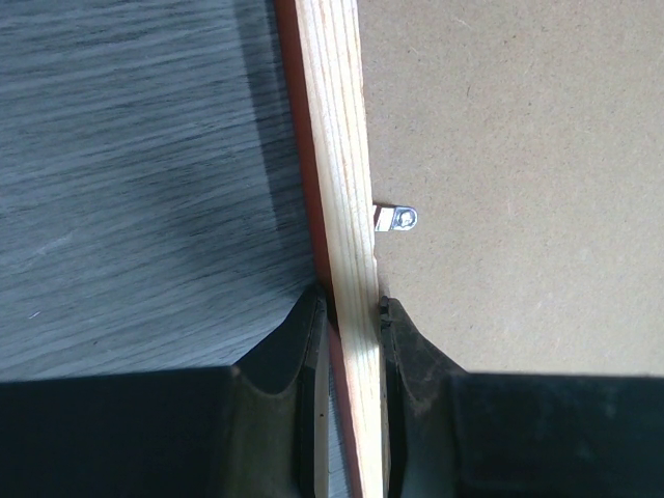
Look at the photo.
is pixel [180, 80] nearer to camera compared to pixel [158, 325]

Yes

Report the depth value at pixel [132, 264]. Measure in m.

0.125 meters

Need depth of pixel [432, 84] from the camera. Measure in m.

0.128 meters

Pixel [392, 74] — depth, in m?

0.123 meters

